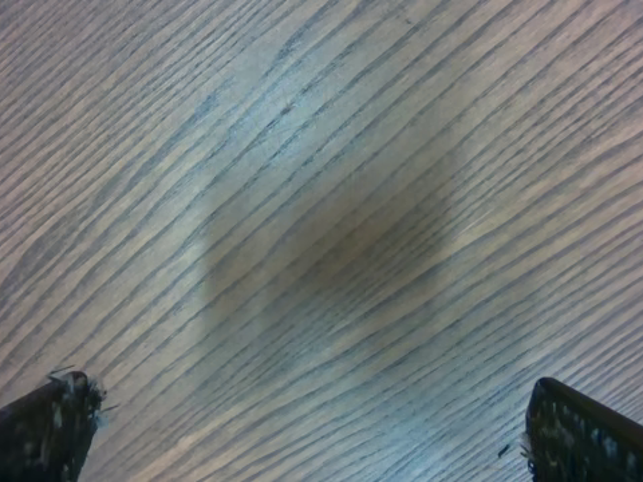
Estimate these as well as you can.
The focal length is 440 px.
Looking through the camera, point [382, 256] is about 20.1 centimeters away.
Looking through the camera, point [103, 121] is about 19.5 centimeters away.
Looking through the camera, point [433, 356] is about 20.7 centimeters away.
